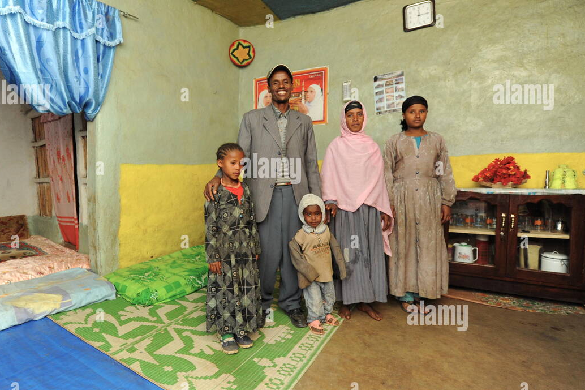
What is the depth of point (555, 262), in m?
2.924
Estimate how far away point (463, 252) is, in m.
3.273
